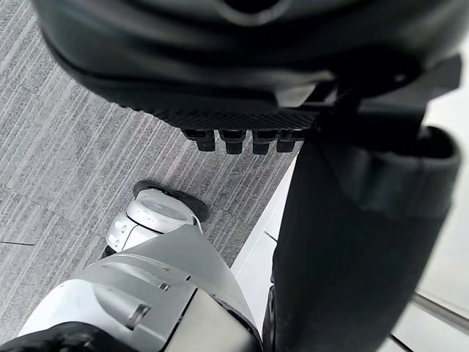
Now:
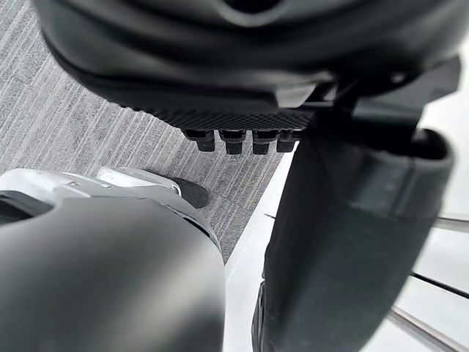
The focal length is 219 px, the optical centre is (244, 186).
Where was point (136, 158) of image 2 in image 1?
[138, 169]
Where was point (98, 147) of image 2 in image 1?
[100, 157]
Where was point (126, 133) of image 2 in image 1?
[128, 143]
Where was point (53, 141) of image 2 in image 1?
[57, 150]
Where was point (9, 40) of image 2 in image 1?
[19, 50]
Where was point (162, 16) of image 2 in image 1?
on the gripper
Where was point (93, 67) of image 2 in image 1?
on the gripper
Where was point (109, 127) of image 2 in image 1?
[112, 138]
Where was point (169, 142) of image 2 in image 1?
[171, 154]
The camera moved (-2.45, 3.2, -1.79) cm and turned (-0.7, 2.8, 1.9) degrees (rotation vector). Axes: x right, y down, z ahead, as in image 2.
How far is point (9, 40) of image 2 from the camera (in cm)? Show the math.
Match in image 1: (19, 50)
Lens distortion: too large to triangulate
Depth by eye ≈ 52.3 cm
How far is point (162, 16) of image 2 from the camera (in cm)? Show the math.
Match in image 1: it moves with the camera, so can't triangulate
Depth by eye ≈ 4.0 cm
